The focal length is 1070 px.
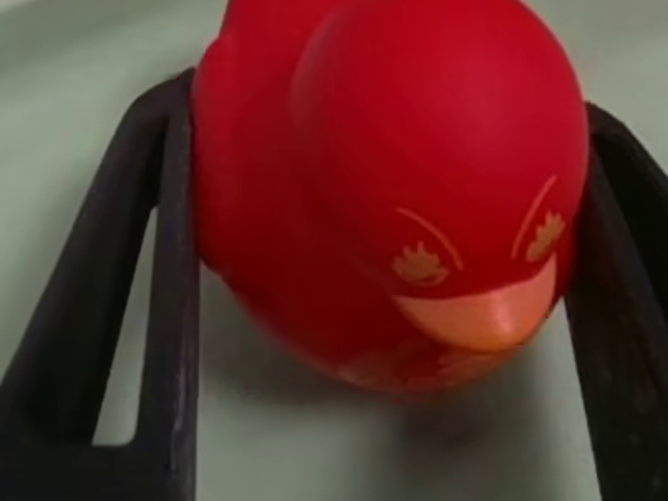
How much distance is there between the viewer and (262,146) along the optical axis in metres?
0.118

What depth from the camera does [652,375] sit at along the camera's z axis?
0.097 metres

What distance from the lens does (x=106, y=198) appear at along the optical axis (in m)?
0.117

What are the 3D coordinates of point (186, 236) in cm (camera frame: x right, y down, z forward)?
(-1.6, -0.2, 11.5)

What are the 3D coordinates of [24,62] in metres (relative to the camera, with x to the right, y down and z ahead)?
(-0.045, -0.027, 0.151)

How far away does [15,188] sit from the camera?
0.475 feet

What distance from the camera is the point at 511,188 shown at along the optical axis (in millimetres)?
102

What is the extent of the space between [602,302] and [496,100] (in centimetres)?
2.5

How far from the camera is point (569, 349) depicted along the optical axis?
0.135 metres

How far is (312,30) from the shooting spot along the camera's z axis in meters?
0.120

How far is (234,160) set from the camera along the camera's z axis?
0.121m

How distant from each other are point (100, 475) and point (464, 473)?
0.055m

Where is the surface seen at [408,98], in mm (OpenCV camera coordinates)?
(7, -15, 101)

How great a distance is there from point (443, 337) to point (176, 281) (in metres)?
0.027

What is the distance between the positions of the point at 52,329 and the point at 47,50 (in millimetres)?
66

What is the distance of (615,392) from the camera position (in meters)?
0.107

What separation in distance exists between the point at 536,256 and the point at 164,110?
52 mm

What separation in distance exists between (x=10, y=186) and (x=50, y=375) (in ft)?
0.186
